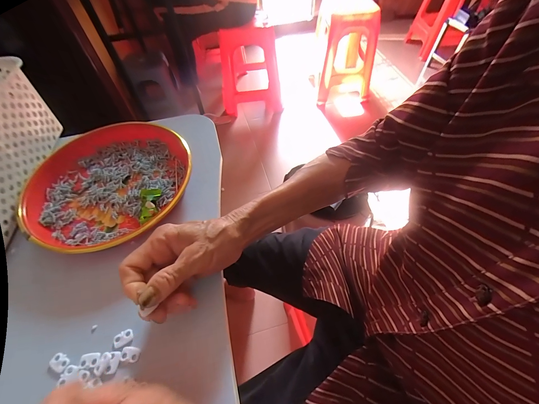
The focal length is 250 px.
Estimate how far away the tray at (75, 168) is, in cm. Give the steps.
Edges: (21, 229), (188, 145)
True span ≈ 26.2 cm
Span in the image = √((188 - 21)² + (229 - 145)²) = 187 px
Depth = focal length · true span / span in the image = 250 · 26.2 / 187 = 35.0 cm
